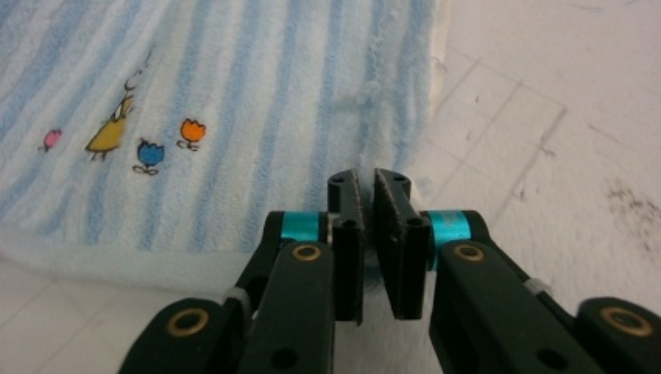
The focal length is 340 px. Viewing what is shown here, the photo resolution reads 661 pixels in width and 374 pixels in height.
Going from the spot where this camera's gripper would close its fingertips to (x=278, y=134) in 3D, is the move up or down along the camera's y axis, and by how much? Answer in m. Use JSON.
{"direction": "up", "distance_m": 0.027}

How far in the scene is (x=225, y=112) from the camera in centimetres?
12.6

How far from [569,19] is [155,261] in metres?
0.198

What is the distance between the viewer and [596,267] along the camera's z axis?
10.5 cm

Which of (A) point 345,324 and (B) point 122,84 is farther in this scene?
(B) point 122,84

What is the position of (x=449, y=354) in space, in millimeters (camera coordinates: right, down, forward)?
(24, 34, 68)

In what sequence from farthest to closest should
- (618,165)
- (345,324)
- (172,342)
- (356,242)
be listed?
(618,165) > (345,324) > (356,242) > (172,342)

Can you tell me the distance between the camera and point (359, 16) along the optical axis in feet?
0.485

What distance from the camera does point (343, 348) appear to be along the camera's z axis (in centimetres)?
9.6

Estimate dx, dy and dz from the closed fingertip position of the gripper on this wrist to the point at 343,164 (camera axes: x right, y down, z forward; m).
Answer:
(-0.004, -0.016, 0.000)

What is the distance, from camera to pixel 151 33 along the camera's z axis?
0.151 meters

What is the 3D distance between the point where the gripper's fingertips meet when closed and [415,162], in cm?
3.0

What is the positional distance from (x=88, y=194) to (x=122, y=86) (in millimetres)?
49

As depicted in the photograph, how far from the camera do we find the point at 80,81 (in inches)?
5.68

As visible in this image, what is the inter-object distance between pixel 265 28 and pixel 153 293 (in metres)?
0.119

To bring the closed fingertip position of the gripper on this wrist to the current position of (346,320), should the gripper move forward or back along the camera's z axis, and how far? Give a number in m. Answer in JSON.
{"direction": "back", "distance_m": 0.026}

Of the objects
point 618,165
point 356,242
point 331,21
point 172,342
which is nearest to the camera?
point 172,342

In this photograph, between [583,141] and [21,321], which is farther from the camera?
[583,141]

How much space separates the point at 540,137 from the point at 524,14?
7.0cm

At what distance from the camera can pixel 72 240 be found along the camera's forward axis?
0.340 ft

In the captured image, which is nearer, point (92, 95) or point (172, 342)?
point (172, 342)

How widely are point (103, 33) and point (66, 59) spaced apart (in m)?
0.021

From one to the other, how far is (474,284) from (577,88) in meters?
0.121

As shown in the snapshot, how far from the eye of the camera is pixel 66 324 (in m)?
0.099

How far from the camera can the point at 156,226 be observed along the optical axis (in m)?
0.103

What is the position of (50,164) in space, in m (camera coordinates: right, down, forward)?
(-0.104, -0.009, 0.125)

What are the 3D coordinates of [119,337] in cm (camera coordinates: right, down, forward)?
(-6.2, 4.4, 9.9)
